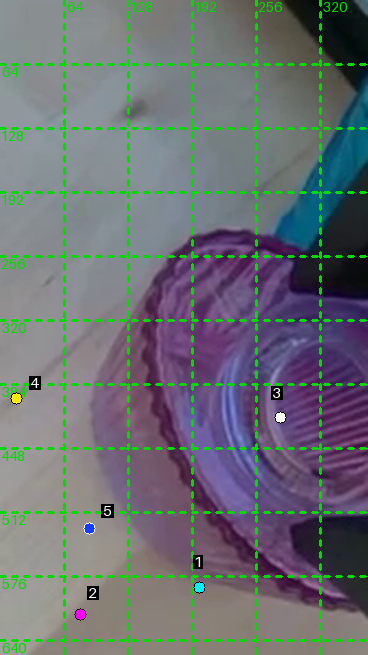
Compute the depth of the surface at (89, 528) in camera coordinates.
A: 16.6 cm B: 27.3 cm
A
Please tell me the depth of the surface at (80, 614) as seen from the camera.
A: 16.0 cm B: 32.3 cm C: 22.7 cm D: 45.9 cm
A
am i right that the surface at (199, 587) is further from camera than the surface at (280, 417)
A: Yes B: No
A
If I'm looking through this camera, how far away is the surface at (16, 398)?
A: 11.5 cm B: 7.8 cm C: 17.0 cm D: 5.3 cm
C
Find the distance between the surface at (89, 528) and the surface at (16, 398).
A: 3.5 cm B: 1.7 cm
A
